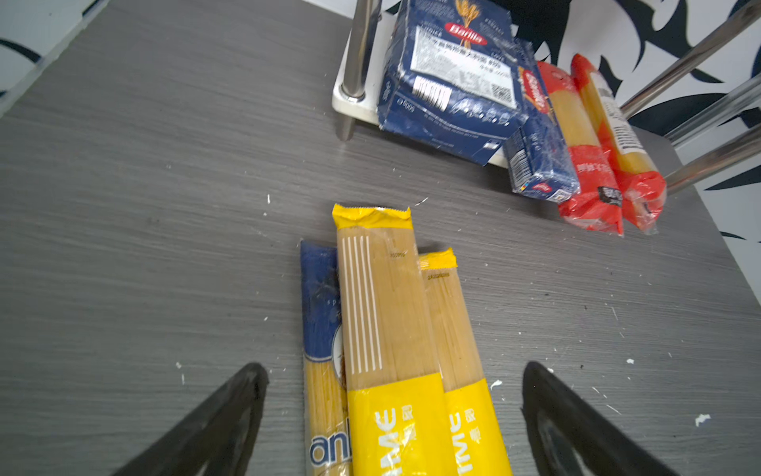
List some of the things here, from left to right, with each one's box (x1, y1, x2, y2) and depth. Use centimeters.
- yellow spaghetti package: [300, 241, 352, 476]; 19.8 cm
- yellow spaghetti package: [333, 205, 458, 476]; 20.6 cm
- blue spaghetti package: [378, 0, 528, 165]; 25.3 cm
- yellow spaghetti package: [420, 248, 512, 476]; 22.9 cm
- blue spaghetti package: [504, 40, 580, 203]; 29.4 cm
- red pasta bag: [539, 62, 623, 236]; 30.0 cm
- yellow spaghetti package: [572, 54, 666, 233]; 32.4 cm

